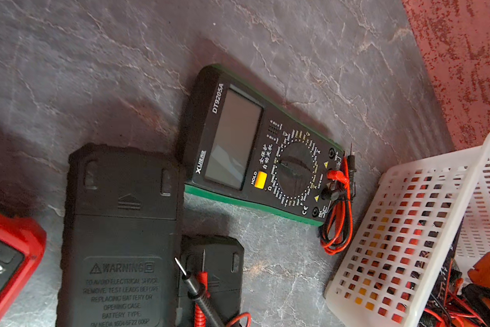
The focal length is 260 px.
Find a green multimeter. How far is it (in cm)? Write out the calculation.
Location: (265, 151)
Edges: (246, 205), (272, 103)
Span in the image = sqrt((272 - 246)^2 + (205 - 103)^2) = 105 px
Actual span: about 7.9 cm
Depth = focal length * actual span / span in the image = 260 * 7.9 / 105 = 19.6 cm
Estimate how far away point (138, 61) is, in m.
0.18
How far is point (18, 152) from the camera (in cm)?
15.2
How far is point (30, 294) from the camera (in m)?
0.17
